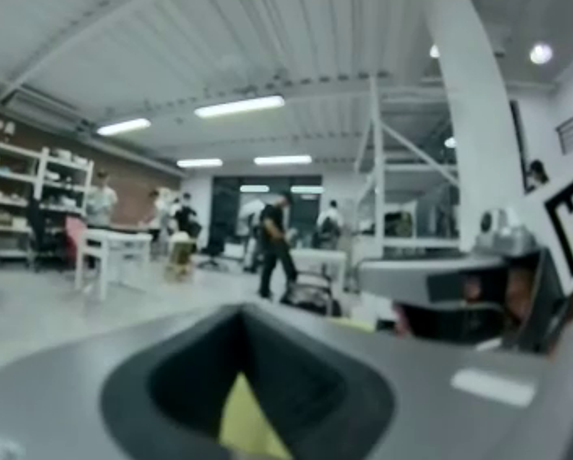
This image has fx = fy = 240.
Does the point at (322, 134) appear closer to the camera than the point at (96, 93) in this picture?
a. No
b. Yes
a
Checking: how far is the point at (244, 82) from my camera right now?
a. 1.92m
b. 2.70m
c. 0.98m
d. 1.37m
b
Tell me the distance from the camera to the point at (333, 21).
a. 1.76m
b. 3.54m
a
